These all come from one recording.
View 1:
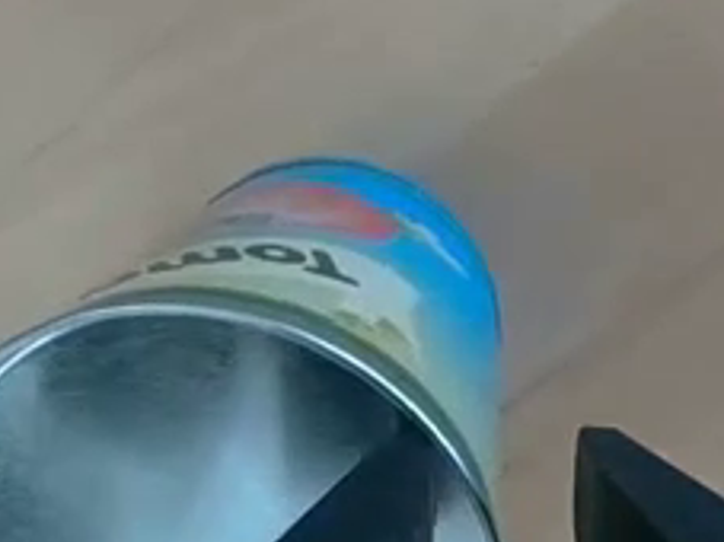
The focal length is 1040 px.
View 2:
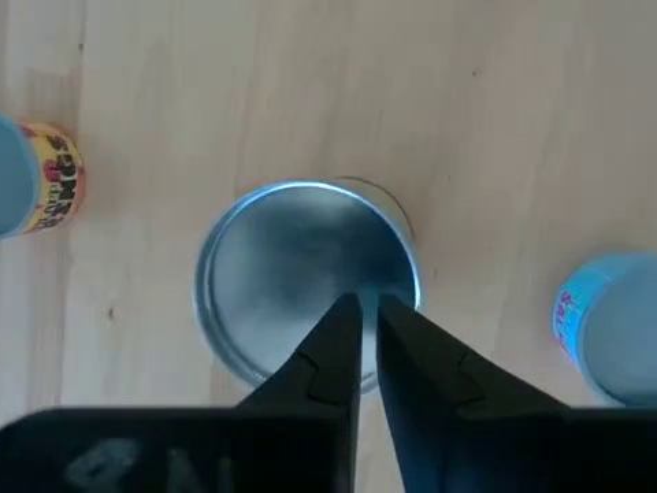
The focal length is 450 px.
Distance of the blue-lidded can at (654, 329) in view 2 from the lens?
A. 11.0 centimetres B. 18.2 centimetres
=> B.
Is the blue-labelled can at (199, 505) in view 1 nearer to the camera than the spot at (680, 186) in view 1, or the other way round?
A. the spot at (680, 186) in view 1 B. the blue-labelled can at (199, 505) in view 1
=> B.
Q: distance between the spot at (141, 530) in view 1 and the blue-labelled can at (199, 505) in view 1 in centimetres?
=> 0.8 centimetres
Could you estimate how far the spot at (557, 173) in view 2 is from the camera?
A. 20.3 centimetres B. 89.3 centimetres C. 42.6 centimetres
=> A.
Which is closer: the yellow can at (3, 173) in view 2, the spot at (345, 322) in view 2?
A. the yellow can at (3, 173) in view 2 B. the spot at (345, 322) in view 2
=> B.
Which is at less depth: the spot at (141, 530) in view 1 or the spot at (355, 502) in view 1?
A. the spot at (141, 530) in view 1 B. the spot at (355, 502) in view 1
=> B.
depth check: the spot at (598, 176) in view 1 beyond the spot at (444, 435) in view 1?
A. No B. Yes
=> B.
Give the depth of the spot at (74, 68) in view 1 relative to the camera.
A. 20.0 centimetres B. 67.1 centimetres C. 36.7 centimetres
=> A.
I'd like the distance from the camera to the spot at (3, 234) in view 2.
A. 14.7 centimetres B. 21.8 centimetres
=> B.
